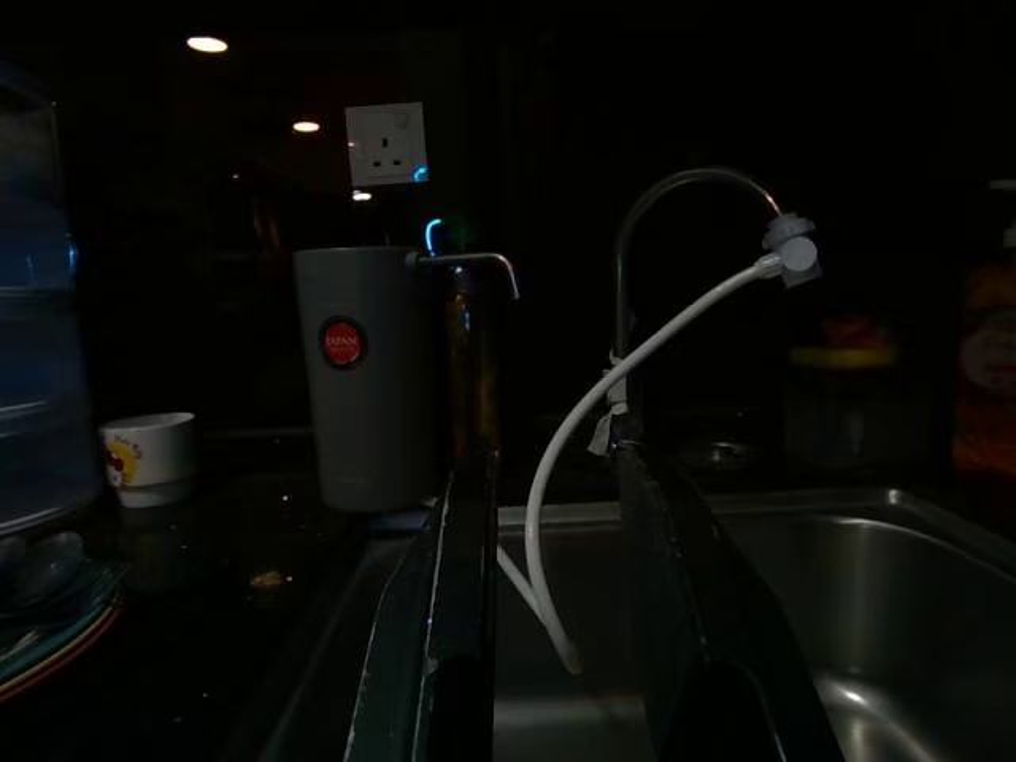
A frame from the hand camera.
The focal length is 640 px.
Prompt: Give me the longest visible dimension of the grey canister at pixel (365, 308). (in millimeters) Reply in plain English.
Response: The overall length of the grey canister at pixel (365, 308) works out to 242 mm.

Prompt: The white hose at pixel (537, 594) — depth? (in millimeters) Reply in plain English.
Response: The range from the camera to the white hose at pixel (537, 594) is 468 mm.

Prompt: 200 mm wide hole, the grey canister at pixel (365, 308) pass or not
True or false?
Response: True.

